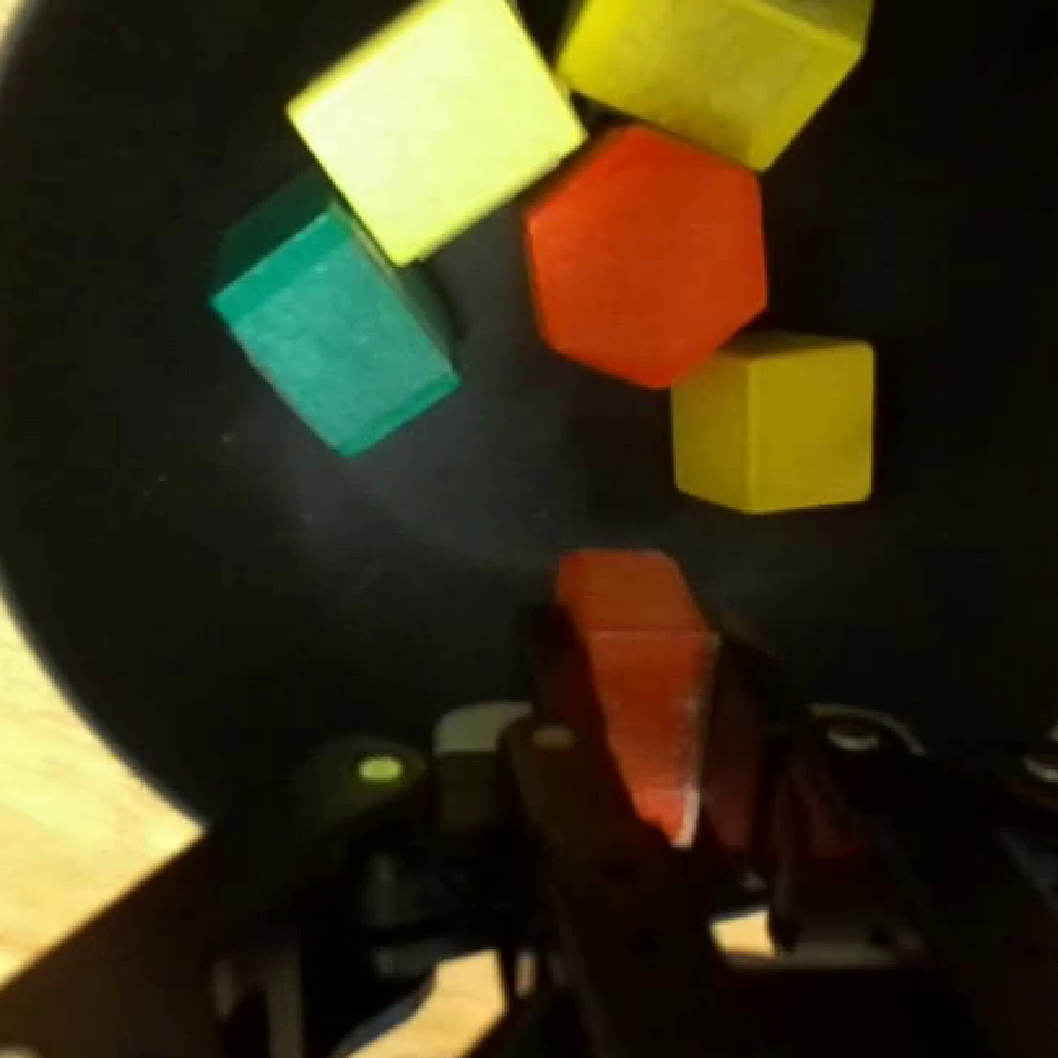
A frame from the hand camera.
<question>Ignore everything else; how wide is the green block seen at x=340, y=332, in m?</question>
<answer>0.033 m</answer>
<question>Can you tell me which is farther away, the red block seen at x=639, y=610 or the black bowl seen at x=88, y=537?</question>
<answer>the black bowl</answer>
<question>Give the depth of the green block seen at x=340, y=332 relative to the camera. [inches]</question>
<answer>7.1 in</answer>
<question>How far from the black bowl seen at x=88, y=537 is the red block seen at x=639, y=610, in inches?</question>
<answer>3.4 in</answer>
